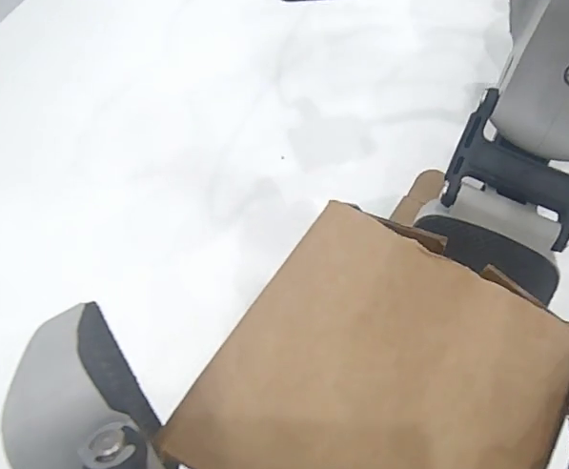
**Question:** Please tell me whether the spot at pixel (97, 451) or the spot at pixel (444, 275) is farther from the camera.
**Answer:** The spot at pixel (444, 275).

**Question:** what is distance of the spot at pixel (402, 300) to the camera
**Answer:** Approximately 11.4 cm.

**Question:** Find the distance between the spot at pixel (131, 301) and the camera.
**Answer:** Approximately 20.3 cm.

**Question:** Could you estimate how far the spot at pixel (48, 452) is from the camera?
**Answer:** Approximately 7.7 cm.

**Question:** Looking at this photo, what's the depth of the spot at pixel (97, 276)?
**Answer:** Approximately 21.1 cm.

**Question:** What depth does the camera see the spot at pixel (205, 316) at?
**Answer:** Approximately 19.8 cm.

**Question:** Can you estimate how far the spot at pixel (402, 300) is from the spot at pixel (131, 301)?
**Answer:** Approximately 13.0 cm.

